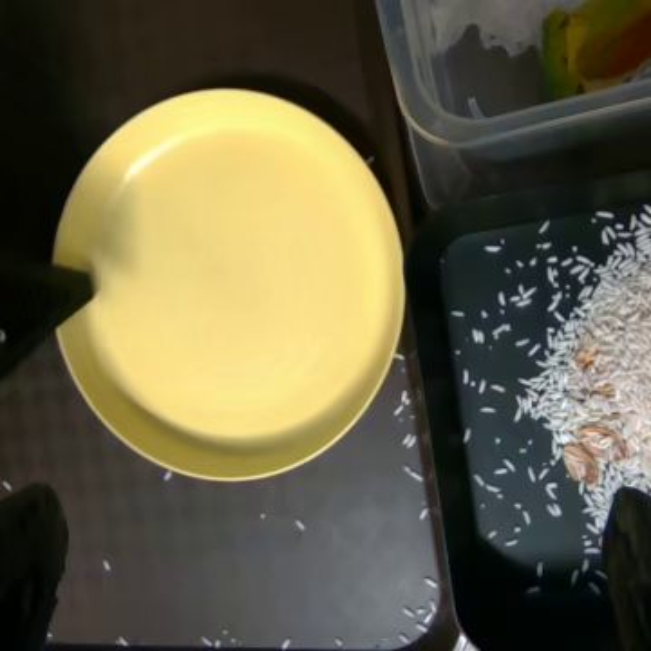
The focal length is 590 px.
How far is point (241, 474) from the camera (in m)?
0.286
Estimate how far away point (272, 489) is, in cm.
29.8
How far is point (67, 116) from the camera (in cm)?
31.8
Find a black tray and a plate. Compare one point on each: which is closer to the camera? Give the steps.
Black tray: pixel (460, 277), depth ≈ 26.5 cm
Plate: pixel (230, 228), depth ≈ 29.2 cm
Depths: 26.5 < 29.2
Closer to the camera: black tray
